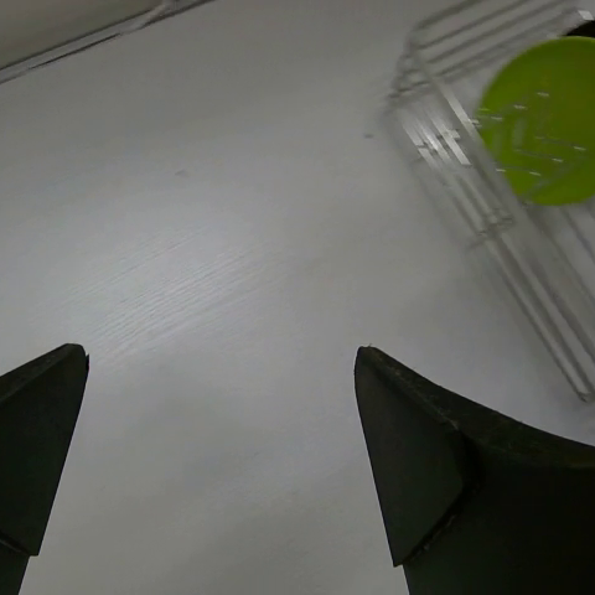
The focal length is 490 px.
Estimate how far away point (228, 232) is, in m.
0.482
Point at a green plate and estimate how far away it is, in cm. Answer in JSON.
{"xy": [548, 112], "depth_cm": 45.2}
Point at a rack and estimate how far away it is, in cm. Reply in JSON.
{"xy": [568, 260], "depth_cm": 51.9}
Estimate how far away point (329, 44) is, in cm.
53.6
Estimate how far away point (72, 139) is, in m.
0.481
